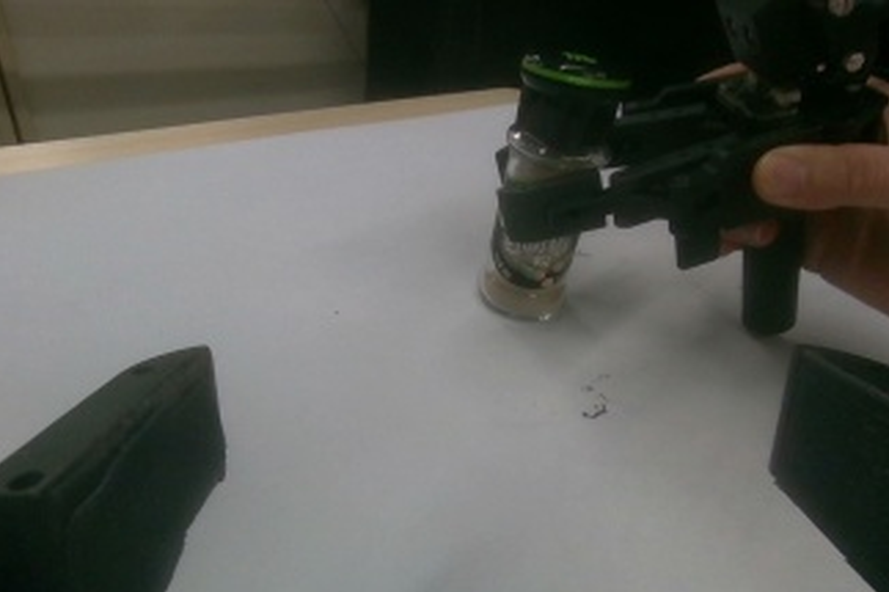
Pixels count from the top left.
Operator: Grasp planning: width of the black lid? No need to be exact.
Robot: About 4 centimetres, judging by the image.
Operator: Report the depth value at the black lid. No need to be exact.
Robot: About 22 centimetres.
